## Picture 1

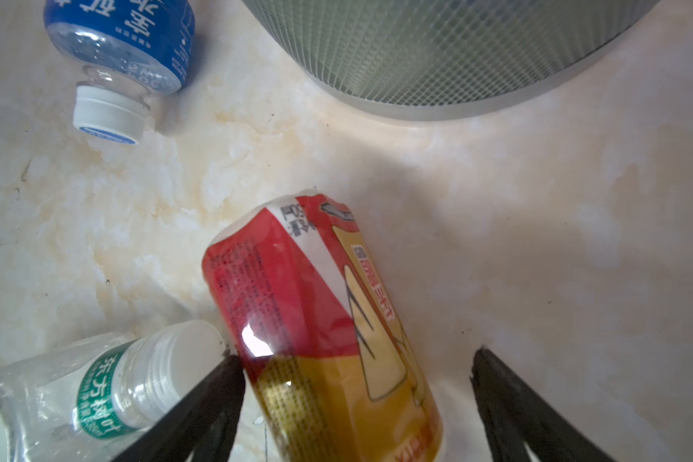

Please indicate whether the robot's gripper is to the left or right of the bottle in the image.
Right
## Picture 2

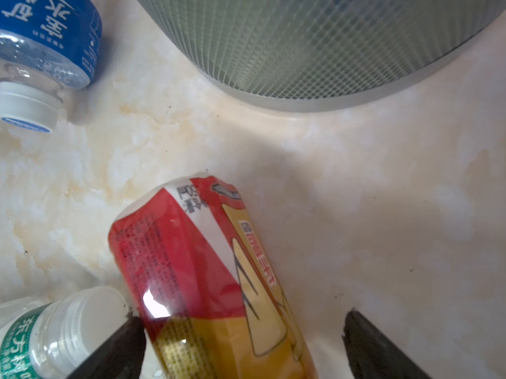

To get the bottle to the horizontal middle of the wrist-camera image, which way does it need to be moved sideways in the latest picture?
Right
